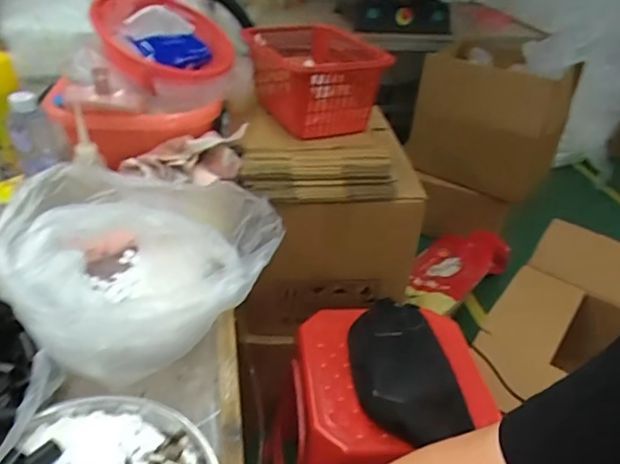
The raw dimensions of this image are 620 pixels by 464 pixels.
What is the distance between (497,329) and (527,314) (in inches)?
3.52

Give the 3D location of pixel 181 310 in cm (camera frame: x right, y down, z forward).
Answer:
(-13.0, 7.9, 49.3)

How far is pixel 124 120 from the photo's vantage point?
751mm

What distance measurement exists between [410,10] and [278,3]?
0.733 metres

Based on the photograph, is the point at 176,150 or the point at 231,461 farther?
the point at 176,150

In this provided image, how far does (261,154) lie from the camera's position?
80.8 cm

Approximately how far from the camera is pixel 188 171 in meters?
0.777

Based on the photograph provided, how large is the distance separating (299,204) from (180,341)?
378mm

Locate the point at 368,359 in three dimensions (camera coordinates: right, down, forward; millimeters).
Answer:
(87, 190, 731)

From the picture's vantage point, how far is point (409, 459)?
0.332 meters

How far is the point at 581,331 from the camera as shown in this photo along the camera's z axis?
4.052 ft

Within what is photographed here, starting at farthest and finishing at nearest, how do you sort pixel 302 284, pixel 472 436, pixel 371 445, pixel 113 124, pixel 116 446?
pixel 302 284
pixel 113 124
pixel 371 445
pixel 116 446
pixel 472 436

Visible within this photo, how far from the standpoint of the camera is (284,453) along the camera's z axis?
1.087m

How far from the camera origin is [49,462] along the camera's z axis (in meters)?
0.396

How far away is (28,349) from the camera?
1.520 feet

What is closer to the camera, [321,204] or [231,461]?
[231,461]

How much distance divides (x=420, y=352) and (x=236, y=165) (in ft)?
1.326

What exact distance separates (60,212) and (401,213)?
560 mm

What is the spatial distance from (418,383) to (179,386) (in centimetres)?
33.6

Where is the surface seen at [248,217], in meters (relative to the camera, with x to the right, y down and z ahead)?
(-0.074, -0.017, 0.595)

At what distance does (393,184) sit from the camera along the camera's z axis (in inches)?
32.83

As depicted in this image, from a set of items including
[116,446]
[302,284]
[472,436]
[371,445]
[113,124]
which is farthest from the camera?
[302,284]

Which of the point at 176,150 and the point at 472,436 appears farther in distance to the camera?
the point at 176,150
